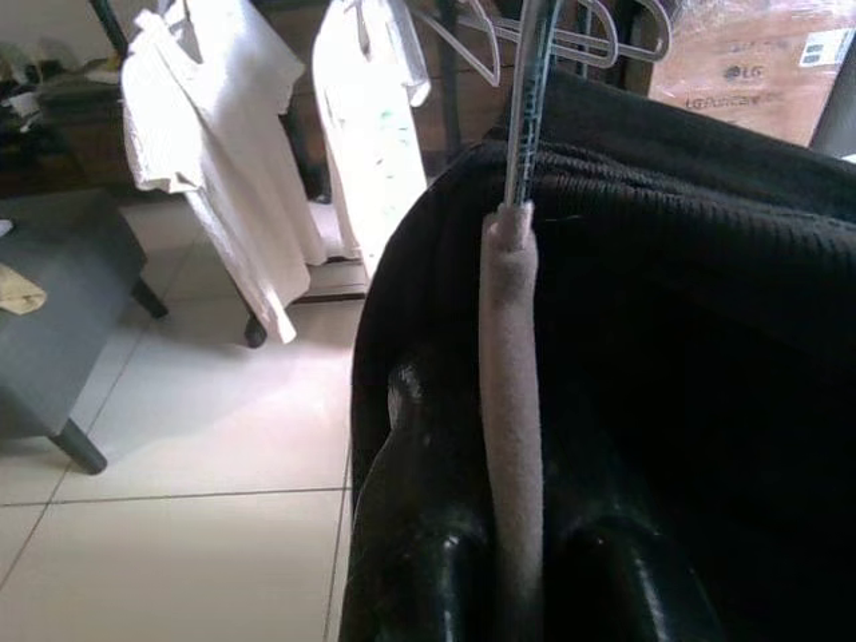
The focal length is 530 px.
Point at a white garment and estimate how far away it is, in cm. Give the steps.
Location: (206, 139)
Edges: (171, 33), (266, 330)
Size in pixels = √((266 - 171)² + (330 - 33)²) = 312 px
Actual size ≈ 50.7 cm
Distance from the camera = focal length × actual size / size in pixels = 530 × 50.7 / 312 = 86.1 cm
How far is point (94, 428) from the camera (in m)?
1.07
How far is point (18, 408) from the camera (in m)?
0.82
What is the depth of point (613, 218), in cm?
7.4
